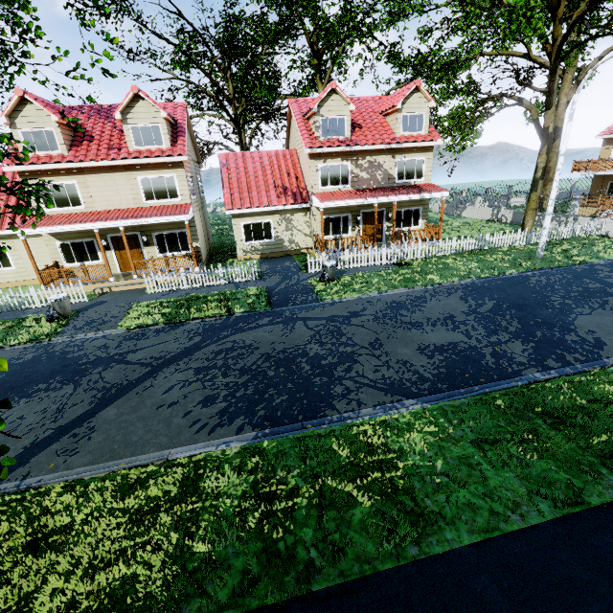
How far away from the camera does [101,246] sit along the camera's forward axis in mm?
15820

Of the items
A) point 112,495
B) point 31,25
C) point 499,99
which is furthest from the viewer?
point 499,99

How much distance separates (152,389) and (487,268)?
640 inches

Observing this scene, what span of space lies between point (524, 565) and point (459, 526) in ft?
2.62

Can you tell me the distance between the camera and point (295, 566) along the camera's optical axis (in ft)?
13.8

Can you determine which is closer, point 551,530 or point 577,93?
point 551,530

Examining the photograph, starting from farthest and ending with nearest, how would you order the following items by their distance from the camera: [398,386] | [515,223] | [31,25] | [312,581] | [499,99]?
[515,223] > [499,99] > [31,25] > [398,386] > [312,581]

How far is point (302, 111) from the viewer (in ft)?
63.5

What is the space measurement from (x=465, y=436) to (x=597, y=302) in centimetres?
969

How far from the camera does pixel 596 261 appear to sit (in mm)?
15758

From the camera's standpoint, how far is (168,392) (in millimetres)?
8148

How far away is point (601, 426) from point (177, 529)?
26.1 ft

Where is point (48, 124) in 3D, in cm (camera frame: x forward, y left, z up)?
(1504, 1267, 891)

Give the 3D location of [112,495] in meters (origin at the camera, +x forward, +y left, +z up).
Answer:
(5.36, 3.39, -3.31)

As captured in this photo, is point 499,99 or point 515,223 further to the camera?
point 515,223

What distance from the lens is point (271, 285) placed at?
15.4 metres

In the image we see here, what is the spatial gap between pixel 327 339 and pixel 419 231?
12.5m

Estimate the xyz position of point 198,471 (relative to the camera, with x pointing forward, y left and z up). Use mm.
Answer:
(5785, 2034, -3119)

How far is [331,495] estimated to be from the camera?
16.7 ft

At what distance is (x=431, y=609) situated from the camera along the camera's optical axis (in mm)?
3668

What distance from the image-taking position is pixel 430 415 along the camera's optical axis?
22.1 ft

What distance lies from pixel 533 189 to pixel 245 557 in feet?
85.2
